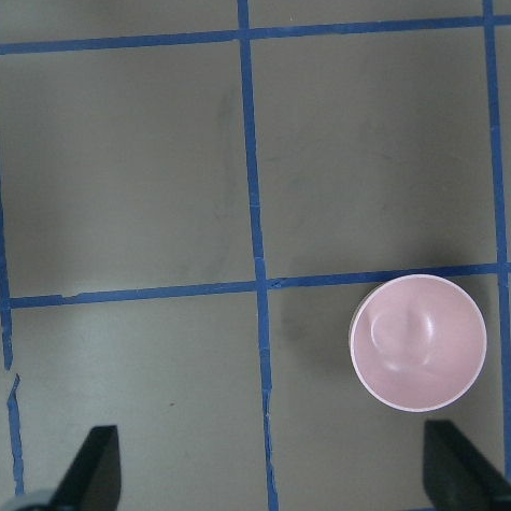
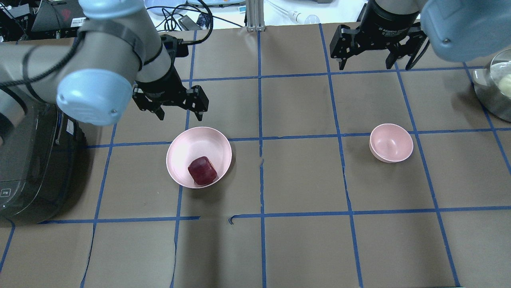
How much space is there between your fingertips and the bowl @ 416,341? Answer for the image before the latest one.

roughly 14.1 inches

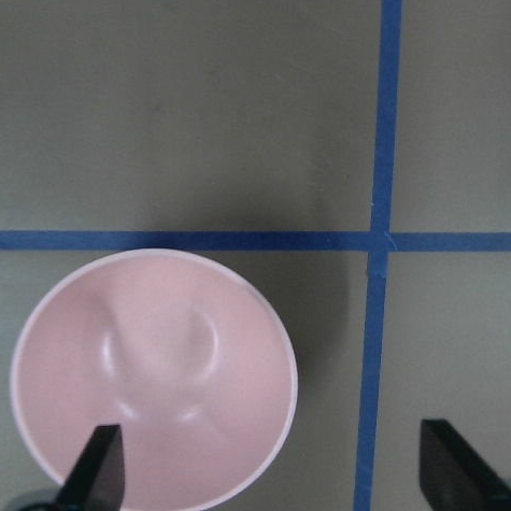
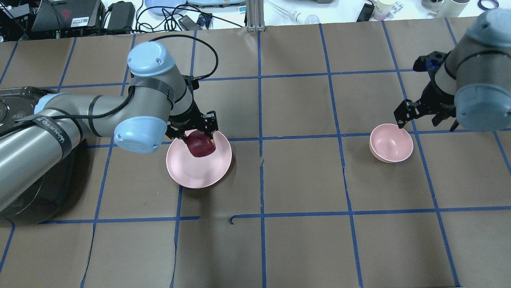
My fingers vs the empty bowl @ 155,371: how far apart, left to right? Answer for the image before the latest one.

2.1 inches to the left

